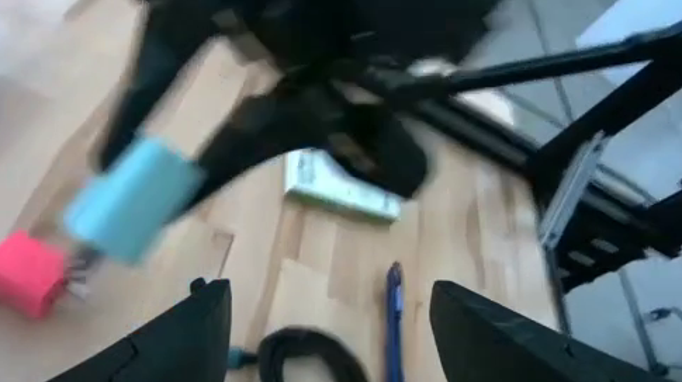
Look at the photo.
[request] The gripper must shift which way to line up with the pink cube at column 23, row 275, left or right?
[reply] left
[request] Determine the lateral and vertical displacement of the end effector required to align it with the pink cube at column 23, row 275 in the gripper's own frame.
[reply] 159 millimetres to the left, then 59 millimetres down
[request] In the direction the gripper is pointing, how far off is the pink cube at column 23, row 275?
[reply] 128 millimetres
